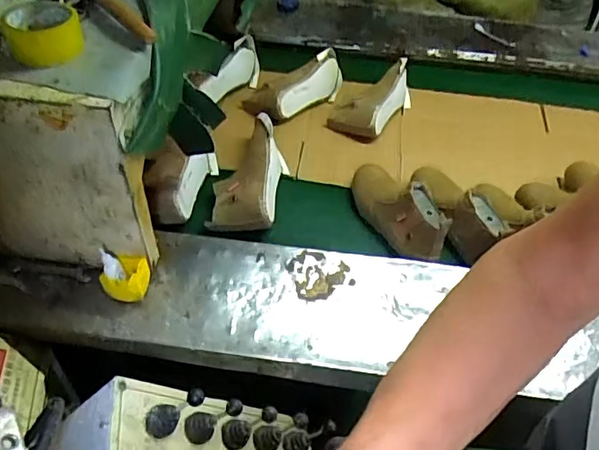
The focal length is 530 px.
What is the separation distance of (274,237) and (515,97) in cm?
81.2

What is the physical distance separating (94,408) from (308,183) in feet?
2.126

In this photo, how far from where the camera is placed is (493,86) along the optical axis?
4.635 feet

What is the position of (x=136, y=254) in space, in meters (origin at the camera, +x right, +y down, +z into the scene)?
(-0.268, 0.048, 0.869)

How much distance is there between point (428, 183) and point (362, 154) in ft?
0.685

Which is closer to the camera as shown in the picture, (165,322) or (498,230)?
(165,322)

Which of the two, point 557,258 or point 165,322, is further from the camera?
point 165,322

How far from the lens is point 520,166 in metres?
1.296

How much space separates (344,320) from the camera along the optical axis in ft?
2.874

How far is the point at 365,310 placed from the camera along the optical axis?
0.888m

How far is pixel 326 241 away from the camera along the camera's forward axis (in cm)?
105.8

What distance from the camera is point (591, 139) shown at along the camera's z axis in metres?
1.312

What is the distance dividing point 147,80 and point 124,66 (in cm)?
3.9

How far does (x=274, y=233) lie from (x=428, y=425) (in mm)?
685

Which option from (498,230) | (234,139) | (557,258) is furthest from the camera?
(234,139)

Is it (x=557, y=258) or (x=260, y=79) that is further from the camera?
(x=260, y=79)

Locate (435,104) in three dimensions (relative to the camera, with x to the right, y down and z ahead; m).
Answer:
(0.351, -0.310, 1.358)

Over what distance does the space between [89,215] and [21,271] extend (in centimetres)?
20.1

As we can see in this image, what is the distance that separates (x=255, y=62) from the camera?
55.39 inches

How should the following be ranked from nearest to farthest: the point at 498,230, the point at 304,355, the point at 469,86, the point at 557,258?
the point at 557,258, the point at 304,355, the point at 498,230, the point at 469,86

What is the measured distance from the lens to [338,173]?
1219 mm

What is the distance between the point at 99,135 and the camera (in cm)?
69.4

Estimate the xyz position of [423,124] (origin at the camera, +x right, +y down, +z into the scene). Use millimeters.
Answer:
(312, -253, 1328)
